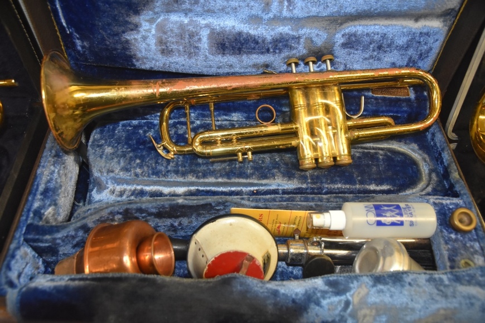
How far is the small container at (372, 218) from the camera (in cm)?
39.5
